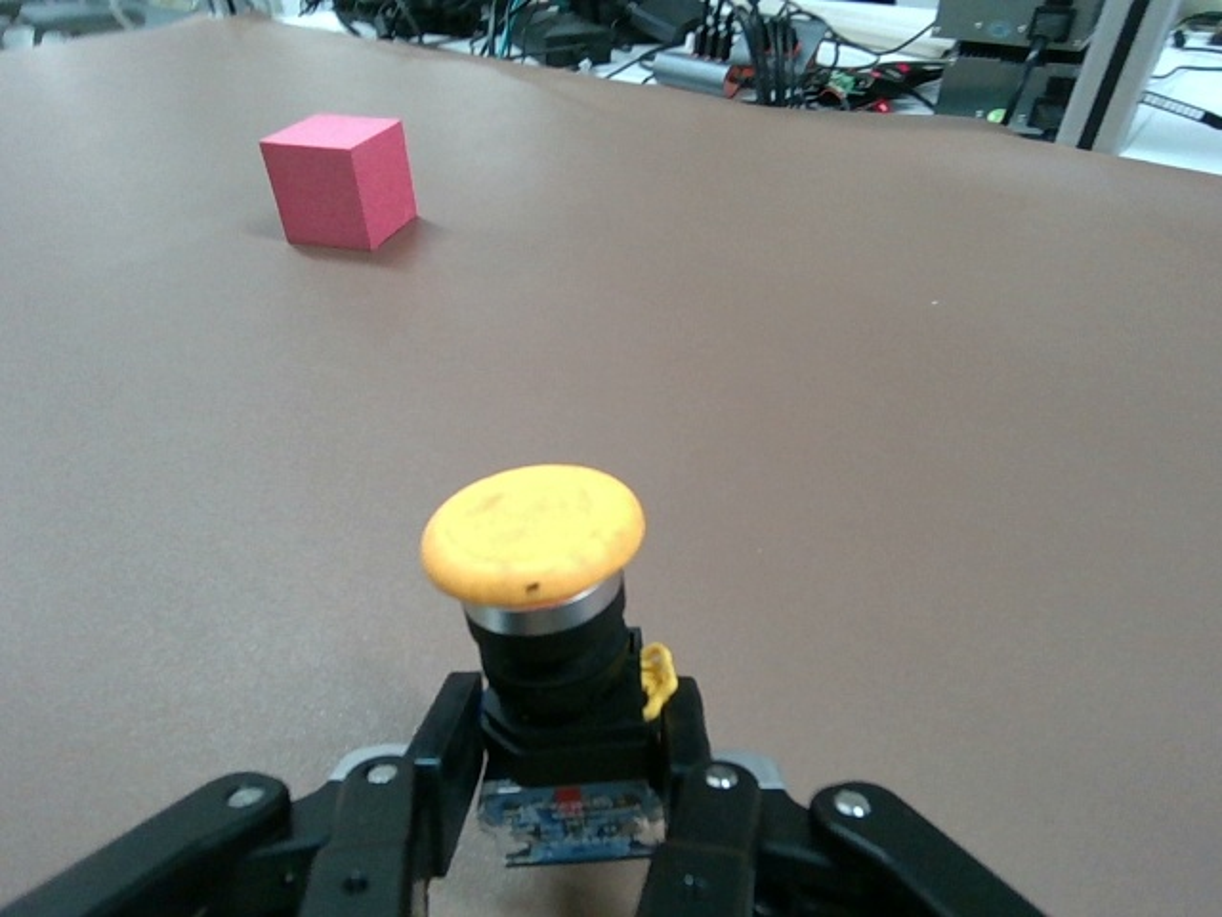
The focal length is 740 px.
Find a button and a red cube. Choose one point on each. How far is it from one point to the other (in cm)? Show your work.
Button: pixel (535, 530), depth: about 12.4 cm
Red cube: pixel (342, 182), depth: about 41.1 cm
Difference across the image: about 22.0 cm
Depth difference = 41.1 - 12.4 = 28.7 cm
Distance = sqrt(difference across the image^2 + depth difference^2) = sqrt(22.0^2 + 28.7^2) = 36.2 cm
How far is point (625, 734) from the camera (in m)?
0.134
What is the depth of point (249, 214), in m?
0.485
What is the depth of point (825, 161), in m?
0.556
